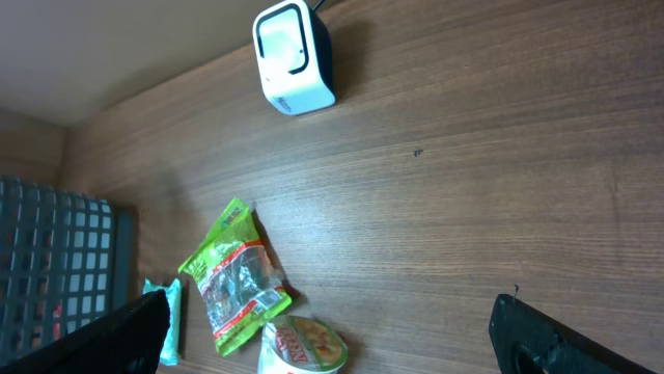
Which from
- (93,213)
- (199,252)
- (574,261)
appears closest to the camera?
(574,261)

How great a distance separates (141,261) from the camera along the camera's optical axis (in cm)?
62.1

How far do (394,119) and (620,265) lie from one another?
25.8 centimetres

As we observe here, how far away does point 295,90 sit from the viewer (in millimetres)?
431

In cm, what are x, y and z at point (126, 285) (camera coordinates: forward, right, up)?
(62.0, -37.6, -18.4)

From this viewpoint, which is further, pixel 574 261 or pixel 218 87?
pixel 218 87

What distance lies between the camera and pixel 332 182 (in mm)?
441

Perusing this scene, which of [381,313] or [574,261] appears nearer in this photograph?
[574,261]

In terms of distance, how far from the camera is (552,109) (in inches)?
12.92

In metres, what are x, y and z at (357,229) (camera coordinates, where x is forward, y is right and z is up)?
(0.411, 0.035, -0.052)

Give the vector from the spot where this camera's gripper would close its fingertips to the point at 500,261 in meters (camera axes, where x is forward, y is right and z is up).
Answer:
(0.233, 0.168, -0.039)

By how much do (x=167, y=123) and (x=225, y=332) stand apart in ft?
1.39

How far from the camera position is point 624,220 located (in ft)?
0.94

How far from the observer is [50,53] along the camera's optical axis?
596 mm

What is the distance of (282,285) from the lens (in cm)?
45.2

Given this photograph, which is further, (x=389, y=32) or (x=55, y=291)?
(x=55, y=291)

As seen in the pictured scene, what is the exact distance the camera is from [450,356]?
334mm

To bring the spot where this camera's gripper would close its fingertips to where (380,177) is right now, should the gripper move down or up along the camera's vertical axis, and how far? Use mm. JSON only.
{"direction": "up", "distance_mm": 46}

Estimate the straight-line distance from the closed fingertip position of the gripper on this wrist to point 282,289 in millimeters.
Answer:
353

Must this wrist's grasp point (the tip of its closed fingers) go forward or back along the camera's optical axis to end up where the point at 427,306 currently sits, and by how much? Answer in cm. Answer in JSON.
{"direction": "forward", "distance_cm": 25.9}

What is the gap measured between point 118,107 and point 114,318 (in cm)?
84.5

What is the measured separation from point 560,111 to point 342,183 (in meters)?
0.24

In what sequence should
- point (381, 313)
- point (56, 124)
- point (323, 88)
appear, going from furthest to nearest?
point (56, 124) > point (323, 88) > point (381, 313)

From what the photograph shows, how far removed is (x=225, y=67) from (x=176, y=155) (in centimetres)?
18.5

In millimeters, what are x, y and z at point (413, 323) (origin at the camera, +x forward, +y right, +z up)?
(358, 90, -147)

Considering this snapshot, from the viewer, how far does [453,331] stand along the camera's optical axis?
337 millimetres

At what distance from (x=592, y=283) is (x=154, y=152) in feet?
2.30
